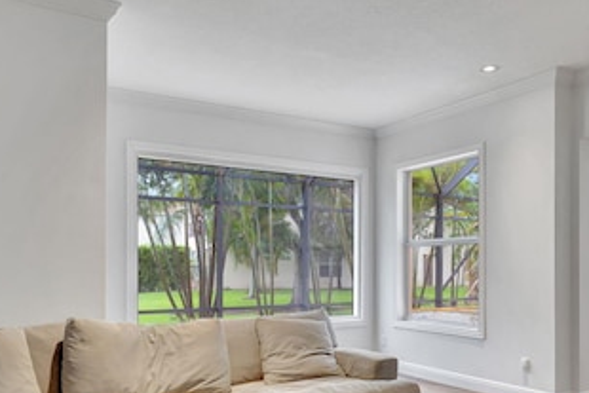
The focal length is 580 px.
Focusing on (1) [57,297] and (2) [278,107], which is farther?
(2) [278,107]

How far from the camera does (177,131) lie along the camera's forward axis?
537 centimetres

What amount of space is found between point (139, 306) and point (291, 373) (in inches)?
86.1

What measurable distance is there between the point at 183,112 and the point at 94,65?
1.83 meters

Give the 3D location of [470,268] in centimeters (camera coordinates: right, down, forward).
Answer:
(168, 69, 535)

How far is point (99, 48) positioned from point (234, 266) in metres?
2.64

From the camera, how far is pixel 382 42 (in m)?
4.03

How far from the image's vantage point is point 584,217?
175 inches

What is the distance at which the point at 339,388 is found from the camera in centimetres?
312

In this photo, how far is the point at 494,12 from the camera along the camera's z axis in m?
3.52

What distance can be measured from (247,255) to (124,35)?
246cm

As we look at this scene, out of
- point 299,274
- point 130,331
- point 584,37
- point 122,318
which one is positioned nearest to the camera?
point 130,331

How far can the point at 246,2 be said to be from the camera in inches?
138

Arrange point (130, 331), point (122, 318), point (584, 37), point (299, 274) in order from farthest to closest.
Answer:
point (299, 274) → point (122, 318) → point (584, 37) → point (130, 331)

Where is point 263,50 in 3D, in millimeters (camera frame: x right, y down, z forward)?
(-203, -994, 4202)

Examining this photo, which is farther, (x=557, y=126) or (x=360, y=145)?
(x=360, y=145)

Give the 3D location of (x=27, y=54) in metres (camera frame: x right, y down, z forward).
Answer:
(-1.46, -0.76, 3.43)

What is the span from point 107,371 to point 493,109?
12.5ft

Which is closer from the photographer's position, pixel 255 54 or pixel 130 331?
pixel 130 331

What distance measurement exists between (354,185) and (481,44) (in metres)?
2.61

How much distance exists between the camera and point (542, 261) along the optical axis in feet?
14.6

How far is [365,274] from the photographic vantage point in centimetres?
626

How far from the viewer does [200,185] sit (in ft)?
18.2
